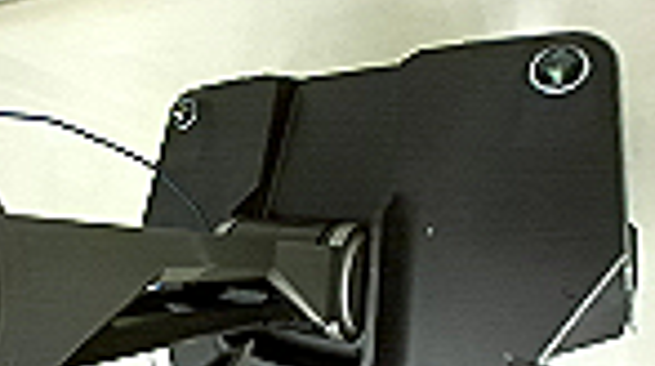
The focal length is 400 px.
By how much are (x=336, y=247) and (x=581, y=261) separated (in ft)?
0.760

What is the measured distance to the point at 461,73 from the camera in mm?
470

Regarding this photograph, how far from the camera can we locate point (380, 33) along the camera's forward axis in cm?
83.8

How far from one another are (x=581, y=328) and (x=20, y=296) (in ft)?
1.428

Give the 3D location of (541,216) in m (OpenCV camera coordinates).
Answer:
(0.214, 0.034, 0.409)

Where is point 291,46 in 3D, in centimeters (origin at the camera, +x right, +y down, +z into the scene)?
(-8.2, -31.2, 92.6)

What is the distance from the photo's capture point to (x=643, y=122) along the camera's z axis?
1.982 feet

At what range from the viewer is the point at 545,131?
0.424m

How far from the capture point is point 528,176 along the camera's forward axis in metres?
0.422

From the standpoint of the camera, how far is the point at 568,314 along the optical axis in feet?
1.241

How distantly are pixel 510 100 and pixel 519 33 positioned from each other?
356 mm

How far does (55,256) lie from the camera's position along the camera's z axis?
180mm

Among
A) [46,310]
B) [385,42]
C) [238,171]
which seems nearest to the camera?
[46,310]

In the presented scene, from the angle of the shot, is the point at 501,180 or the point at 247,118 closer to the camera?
the point at 501,180

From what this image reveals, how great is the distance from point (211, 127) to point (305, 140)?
0.159 m

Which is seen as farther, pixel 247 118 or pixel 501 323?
pixel 247 118

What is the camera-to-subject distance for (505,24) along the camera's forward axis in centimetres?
73.5

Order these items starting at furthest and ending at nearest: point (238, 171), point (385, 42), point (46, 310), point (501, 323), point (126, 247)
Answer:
point (385, 42)
point (238, 171)
point (501, 323)
point (126, 247)
point (46, 310)

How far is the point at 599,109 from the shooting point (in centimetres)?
40.8

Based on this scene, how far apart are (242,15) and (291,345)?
0.824 meters

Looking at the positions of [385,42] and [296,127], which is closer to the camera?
[296,127]

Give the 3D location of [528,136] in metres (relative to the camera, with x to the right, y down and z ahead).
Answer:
(0.210, -0.049, 0.430)

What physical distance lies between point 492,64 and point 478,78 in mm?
20
